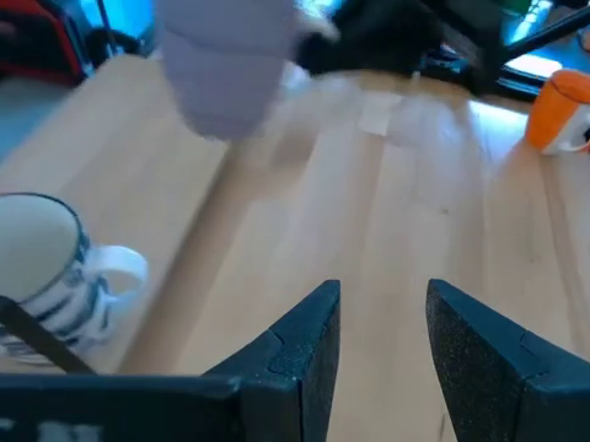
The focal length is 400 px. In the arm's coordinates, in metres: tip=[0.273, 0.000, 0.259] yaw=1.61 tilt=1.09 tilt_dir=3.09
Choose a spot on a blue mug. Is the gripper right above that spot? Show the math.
Blue mug: at (26, 258)
Going straight down, the gripper lands: below the image
Offset right in the image ≈ -0.176 m
Offset up in the image ≈ 0.078 m
Image right, in the arm's axes = (cos(yaw), sin(yaw)) = (cos(1.61), sin(1.61)) = (-0.039, 0.999)
Image up, in the arm's axes = (-sin(yaw), cos(yaw)) = (-0.999, -0.039)
Move = offset right × image right + offset up × image up = -0.176 × (-0.039, 0.999) + 0.078 × (-0.999, -0.039) = (-0.071, -0.179) m
Goal = tip + move = (0.273, 0.000) + (-0.071, -0.179) = (0.202, -0.179) m
Distance to move = √((-0.071)² + (-0.179)²) = 0.193 m
Lined up (within 0.02 m)? 0.193 ≥ 0.02, so no
